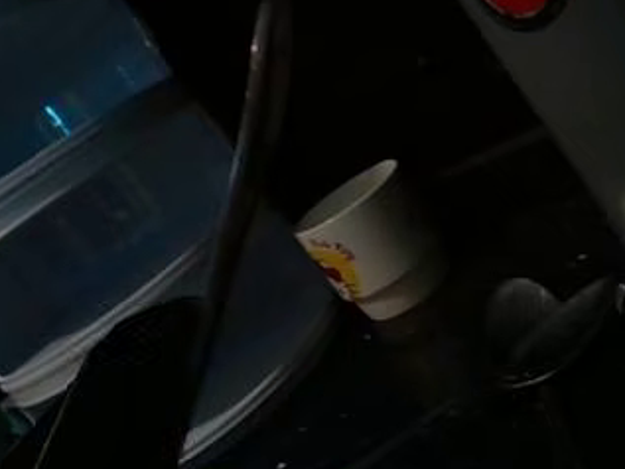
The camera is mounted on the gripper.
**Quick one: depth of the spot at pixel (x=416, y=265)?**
around 0.533 meters

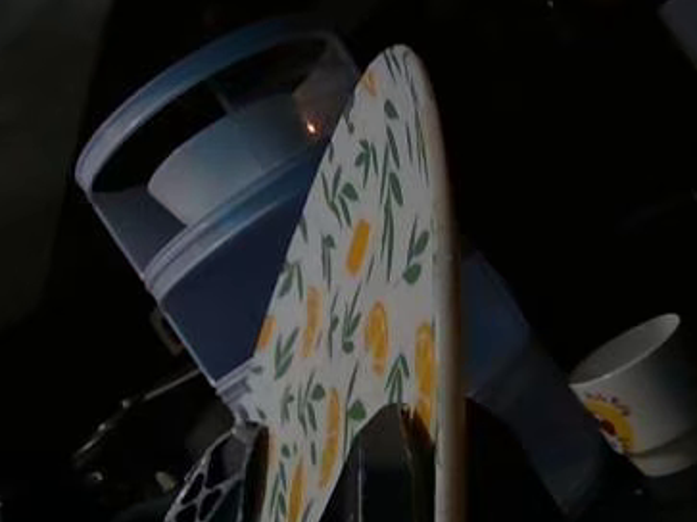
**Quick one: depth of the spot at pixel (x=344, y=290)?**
around 0.178 meters

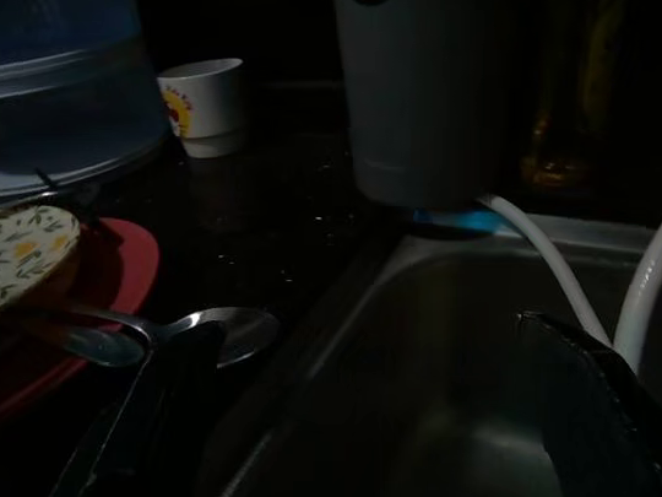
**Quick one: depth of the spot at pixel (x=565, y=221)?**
around 0.340 meters

